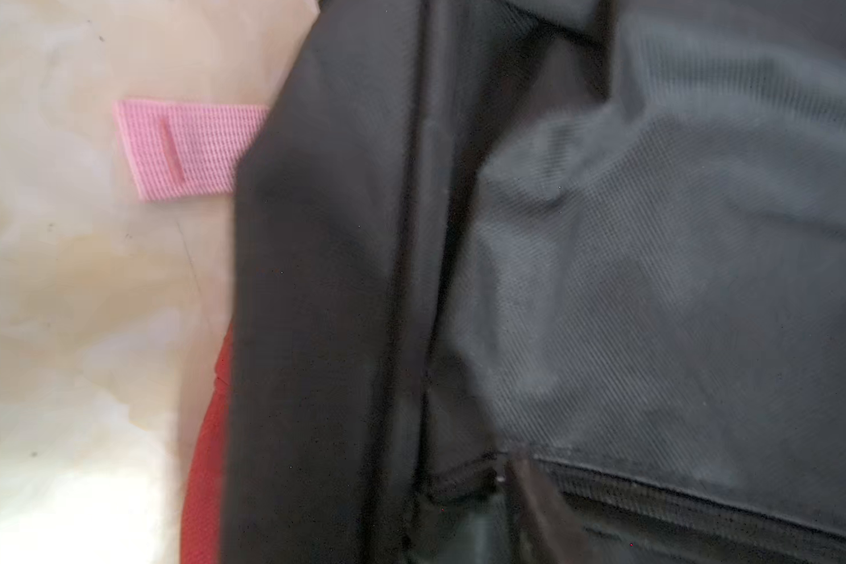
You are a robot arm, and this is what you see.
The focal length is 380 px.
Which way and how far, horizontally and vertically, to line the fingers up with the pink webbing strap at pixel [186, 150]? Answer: 7.1 centimeters left, 6.4 centimeters up
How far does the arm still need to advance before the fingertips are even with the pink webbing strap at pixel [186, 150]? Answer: 5.4 centimeters
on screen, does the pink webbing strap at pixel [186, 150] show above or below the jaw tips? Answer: above
